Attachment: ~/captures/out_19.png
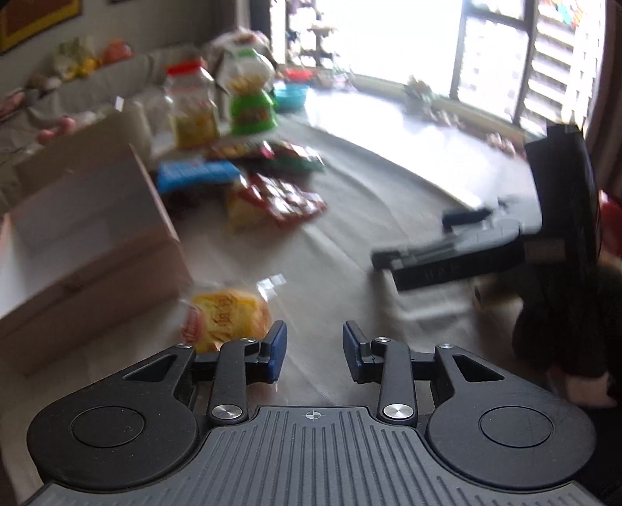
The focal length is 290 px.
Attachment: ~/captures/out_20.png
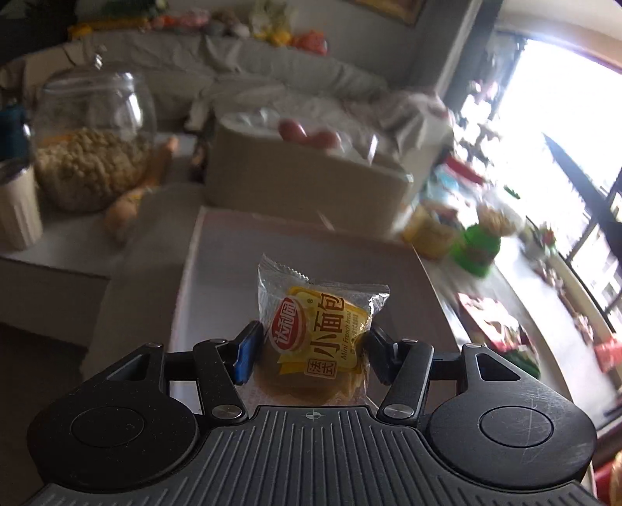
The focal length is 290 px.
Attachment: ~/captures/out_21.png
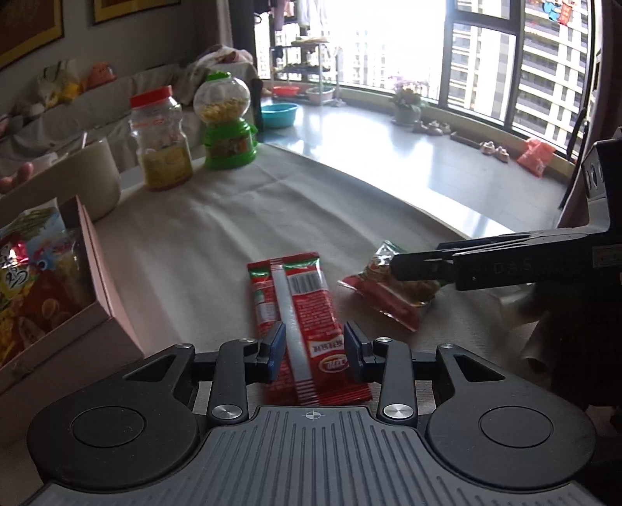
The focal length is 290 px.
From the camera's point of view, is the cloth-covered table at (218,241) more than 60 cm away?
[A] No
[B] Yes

A

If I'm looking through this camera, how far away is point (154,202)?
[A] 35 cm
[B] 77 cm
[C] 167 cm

A

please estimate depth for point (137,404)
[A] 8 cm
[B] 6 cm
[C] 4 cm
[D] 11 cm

B

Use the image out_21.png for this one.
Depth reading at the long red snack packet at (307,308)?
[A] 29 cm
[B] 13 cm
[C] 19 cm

C

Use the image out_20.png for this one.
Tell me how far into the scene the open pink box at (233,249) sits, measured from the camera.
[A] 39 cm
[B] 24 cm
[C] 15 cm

B

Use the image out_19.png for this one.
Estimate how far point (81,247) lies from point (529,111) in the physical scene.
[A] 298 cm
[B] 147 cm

A

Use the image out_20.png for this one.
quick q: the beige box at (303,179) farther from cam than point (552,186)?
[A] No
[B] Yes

A

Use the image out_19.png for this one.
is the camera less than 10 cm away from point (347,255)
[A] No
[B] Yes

A

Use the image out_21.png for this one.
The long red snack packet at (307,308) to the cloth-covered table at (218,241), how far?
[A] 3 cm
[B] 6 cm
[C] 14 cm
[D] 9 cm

C

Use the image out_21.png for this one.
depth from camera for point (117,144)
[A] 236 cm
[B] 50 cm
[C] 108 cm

C

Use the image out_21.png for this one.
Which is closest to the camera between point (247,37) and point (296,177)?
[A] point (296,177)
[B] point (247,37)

A

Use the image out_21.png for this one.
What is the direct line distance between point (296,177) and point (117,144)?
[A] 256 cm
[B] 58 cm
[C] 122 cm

C

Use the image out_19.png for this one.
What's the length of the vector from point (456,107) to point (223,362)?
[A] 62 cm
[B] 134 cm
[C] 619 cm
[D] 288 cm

D

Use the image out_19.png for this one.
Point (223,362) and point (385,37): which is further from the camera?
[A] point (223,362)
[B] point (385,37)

B

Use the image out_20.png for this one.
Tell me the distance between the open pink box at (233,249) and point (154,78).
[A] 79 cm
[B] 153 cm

B

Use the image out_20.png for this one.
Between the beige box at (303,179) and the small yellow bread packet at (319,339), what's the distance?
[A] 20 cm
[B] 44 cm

A

